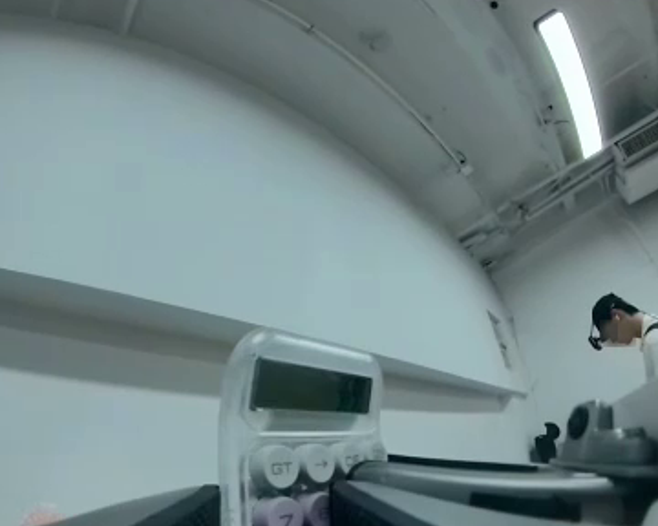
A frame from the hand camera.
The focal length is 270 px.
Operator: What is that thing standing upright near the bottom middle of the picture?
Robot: It is a calculator with a small display and round keys.
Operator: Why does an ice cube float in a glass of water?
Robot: Ice floats because it is less dense than liquid water.
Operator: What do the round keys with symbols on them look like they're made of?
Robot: They look like they are made of plastic.
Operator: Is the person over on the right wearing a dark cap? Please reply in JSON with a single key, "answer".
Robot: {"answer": "yes"}
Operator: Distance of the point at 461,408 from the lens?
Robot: 145.9 cm
